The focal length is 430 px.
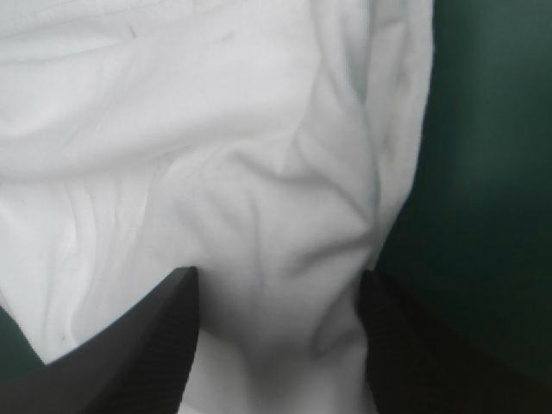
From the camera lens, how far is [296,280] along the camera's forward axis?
0.372 ft

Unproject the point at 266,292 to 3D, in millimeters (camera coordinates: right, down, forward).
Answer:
(-2, 29, 117)

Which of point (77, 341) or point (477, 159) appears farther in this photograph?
point (77, 341)

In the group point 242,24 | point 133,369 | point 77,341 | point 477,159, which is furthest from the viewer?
point 77,341

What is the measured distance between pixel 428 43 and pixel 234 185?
0.200ft

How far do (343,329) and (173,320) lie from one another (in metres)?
0.047

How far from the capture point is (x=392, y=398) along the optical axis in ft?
0.309

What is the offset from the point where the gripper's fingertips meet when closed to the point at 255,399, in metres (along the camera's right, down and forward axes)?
(-0.007, 0.032, 0.008)

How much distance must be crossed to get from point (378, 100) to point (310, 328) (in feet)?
0.204

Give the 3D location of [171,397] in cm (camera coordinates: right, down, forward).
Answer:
(-2.3, 4.7, 9.7)

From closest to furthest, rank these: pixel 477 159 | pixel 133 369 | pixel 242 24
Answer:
pixel 133 369 < pixel 477 159 < pixel 242 24

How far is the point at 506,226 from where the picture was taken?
0.097 metres

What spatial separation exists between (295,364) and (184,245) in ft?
0.157

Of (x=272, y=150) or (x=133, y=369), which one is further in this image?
(x=272, y=150)

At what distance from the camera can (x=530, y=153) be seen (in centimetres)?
8.9

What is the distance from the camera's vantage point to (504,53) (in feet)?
0.287

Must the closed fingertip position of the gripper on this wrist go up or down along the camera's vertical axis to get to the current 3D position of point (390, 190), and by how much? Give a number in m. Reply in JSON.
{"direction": "up", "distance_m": 0.031}

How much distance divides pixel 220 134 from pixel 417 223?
0.198 feet

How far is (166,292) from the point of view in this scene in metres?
0.101

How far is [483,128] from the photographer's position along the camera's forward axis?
93 mm

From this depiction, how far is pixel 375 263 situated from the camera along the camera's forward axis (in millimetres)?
116

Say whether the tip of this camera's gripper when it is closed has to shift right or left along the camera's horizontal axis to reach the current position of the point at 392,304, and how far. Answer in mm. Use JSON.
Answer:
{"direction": "right", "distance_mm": 25}

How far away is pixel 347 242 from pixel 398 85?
4.1 centimetres

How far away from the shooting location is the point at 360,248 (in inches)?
4.36

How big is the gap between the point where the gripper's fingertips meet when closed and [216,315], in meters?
0.020

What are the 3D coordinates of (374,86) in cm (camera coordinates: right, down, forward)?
(2.5, -2.5, 10.6)
